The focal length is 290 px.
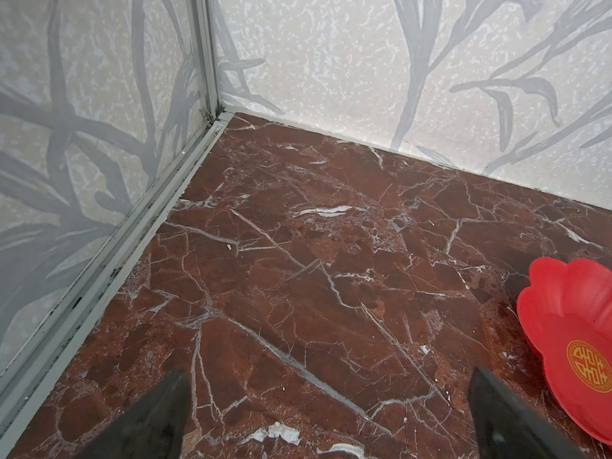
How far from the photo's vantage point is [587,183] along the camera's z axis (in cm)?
55.7

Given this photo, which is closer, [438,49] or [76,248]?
[76,248]

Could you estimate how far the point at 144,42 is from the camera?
16.60 inches

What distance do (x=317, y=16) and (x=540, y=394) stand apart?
593mm

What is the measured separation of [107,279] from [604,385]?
639 mm

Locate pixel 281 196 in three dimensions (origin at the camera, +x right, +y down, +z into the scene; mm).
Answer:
(-37, -50, 472)

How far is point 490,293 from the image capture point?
409mm

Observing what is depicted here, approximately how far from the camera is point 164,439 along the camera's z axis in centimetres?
8.7

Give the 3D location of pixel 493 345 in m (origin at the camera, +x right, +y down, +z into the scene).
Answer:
(0.243, 0.140, 0.364)

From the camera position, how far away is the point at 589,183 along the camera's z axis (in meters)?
0.556

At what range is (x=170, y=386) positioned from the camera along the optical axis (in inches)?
3.53

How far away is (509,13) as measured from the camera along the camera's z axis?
0.406 meters

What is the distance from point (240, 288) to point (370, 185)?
0.909 feet

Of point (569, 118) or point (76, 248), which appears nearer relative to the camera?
point (76, 248)

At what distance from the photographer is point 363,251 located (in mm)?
427

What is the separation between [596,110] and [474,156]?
0.200 m

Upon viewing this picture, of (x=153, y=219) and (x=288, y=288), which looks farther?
(x=153, y=219)

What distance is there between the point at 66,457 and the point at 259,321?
0.187 meters

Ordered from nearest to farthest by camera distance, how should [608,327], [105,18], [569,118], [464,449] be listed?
[464,449]
[105,18]
[608,327]
[569,118]

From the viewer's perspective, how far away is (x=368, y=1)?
0.441m

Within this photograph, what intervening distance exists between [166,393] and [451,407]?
13.35 inches

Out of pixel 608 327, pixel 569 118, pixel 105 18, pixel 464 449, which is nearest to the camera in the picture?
pixel 464 449

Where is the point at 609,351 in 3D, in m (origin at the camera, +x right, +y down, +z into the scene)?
(0.414, 0.156, 0.371)
